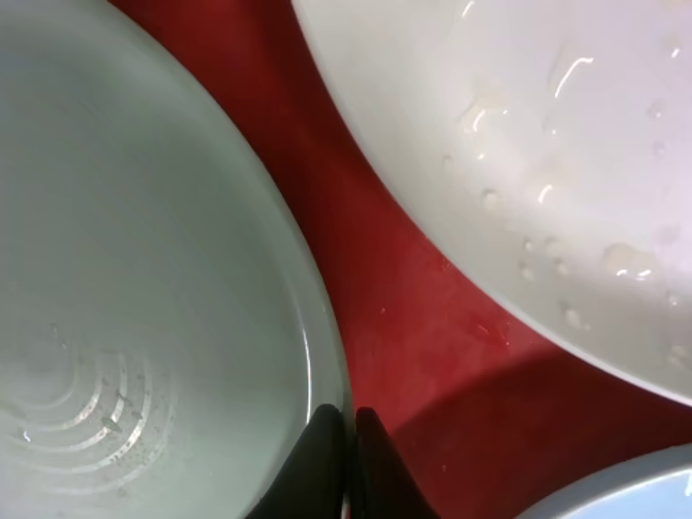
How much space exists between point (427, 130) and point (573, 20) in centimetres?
2.9

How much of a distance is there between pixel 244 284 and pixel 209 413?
0.037 m

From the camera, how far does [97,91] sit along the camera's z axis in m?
0.099

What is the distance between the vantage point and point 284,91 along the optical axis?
0.313ft

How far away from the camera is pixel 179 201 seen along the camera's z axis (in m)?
0.103

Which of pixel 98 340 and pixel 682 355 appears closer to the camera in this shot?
pixel 682 355

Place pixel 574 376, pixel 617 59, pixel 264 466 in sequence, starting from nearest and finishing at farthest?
pixel 617 59 < pixel 574 376 < pixel 264 466

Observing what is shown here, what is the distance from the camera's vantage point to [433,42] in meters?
0.079

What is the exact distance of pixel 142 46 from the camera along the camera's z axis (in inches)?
3.73

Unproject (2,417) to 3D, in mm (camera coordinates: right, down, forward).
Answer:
(-97, 45, 131)

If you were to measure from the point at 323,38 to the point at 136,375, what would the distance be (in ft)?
0.310

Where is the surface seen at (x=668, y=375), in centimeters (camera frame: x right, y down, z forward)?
(5.4, 1.9, 7.7)

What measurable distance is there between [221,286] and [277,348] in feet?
0.064

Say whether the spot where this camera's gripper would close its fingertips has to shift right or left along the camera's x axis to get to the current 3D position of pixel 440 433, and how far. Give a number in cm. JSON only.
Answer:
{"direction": "right", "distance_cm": 2.3}

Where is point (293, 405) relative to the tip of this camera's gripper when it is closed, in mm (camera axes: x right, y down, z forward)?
(-12, 1, 19)

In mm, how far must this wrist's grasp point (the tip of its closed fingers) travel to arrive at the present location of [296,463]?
28

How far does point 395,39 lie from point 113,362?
0.336 ft

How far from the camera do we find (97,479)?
5.16 inches

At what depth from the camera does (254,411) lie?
0.116 m

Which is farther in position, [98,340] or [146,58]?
[98,340]

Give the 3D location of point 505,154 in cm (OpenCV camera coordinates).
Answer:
(2.9, -1.9, 8.5)

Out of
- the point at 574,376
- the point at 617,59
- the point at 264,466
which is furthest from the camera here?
the point at 264,466

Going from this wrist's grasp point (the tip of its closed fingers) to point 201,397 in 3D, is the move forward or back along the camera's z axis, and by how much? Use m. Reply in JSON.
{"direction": "forward", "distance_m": 0.023}

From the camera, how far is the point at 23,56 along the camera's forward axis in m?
0.099

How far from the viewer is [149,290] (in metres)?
0.112

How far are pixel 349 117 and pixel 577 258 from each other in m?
0.050

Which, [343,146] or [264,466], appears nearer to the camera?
[343,146]
